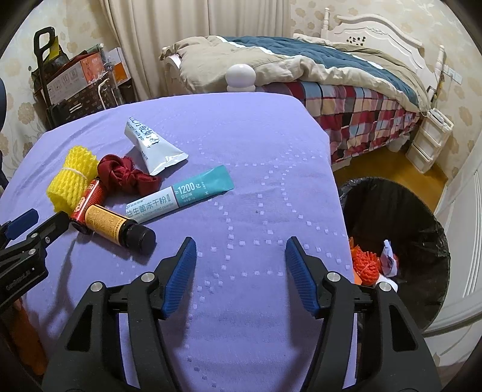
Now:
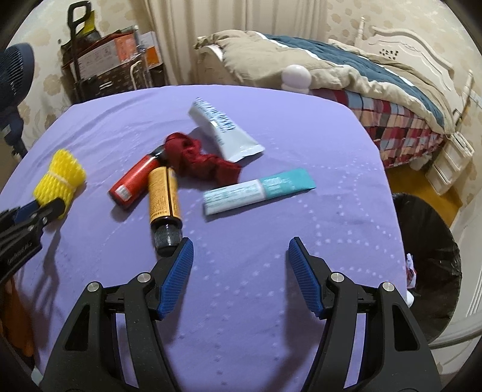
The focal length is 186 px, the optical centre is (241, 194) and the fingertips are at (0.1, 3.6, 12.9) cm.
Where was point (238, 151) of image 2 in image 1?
[161, 163]
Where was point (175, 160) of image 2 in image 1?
[105, 180]
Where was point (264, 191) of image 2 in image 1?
[176, 200]
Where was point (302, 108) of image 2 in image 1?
[244, 107]
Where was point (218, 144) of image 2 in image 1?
[144, 159]
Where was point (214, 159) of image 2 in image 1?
[134, 175]
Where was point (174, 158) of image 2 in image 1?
[104, 178]
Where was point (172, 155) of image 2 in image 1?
[103, 176]
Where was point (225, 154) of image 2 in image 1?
[148, 168]
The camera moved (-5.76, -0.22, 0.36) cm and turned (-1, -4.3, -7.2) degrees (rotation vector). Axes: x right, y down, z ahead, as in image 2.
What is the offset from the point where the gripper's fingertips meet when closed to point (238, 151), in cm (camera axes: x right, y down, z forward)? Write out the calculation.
Match in image 1: (161, 163)
Lens distortion: too large to triangulate
Depth ≈ 17.0 cm
Right of the camera = (x − centre x) × depth ÷ focal length = (238 − 241) × 17.0 ÷ 186 = -0.3 cm
Down from the camera = (y − centre y) × depth ÷ focal length = (151 − 194) × 17.0 ÷ 186 = -3.9 cm
From the fingertips = (right, down, depth) − fingertips = (-0.3, -3.9, 17.0) − (0.1, 3.6, 12.9) = (-0.4, -7.5, 4.1) cm
Would closing now pinch that exact spot? no
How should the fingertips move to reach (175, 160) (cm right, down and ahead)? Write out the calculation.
Match in image 1: (105, 180)
Lens distortion: too large to triangulate
Depth ≈ 14.3 cm
Right of the camera ≈ -5.4 cm
Down from the camera ≈ -2.8 cm
From the fingertips = (right, down, depth) − fingertips = (-5.4, -2.8, 14.3) − (0.1, 3.6, 12.9) = (-5.5, -6.4, 1.4) cm
Would closing now pinch that exact spot? no
